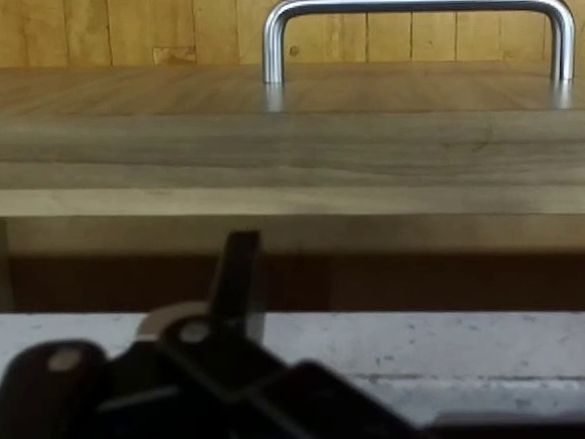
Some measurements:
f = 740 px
The spot at (475, 243) and the spot at (155, 59): which of them is farther from the lens?
A) the spot at (155, 59) B) the spot at (475, 243)
A
Estimate the camera's range to the spot at (243, 95).
A) 110 mm B) 225 mm C) 54 mm D) 26 mm
B
Please tell me the depth of the spot at (131, 359) as seen from the camera.
A) 185 mm B) 120 mm
B
Give an estimate of the distance between the spot at (243, 95) and the spot at (424, 172).
A) 145 mm B) 66 mm C) 98 mm
B
the depth at the spot at (72, 115)?
A) 191 mm B) 763 mm C) 382 mm
A
